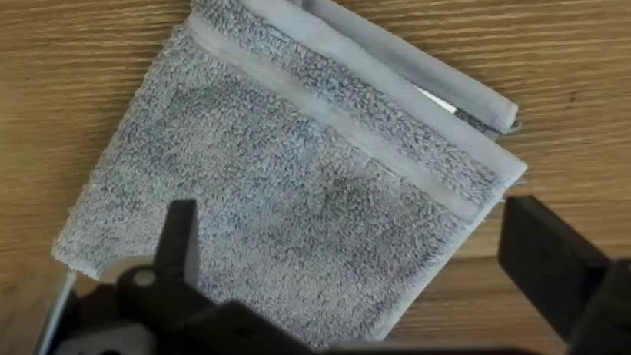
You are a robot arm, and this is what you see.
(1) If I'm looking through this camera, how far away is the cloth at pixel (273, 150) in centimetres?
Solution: 27.9 cm
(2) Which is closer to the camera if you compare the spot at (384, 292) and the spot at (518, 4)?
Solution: the spot at (518, 4)
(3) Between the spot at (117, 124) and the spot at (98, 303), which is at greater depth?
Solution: the spot at (117, 124)
